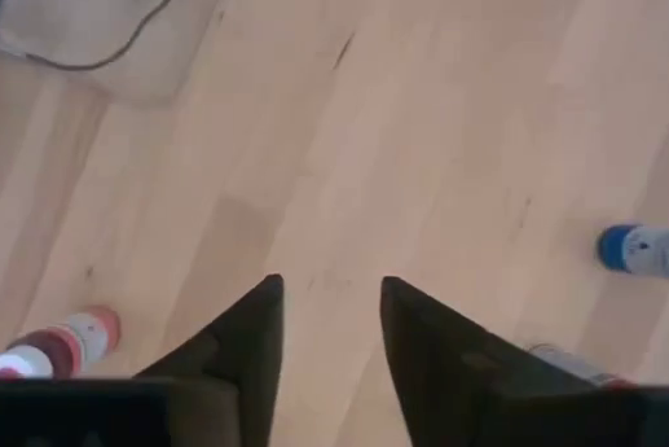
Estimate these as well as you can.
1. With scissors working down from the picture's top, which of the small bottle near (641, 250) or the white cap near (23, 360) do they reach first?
the small bottle
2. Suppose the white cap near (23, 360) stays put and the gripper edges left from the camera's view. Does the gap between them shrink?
yes
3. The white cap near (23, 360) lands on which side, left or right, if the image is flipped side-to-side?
right
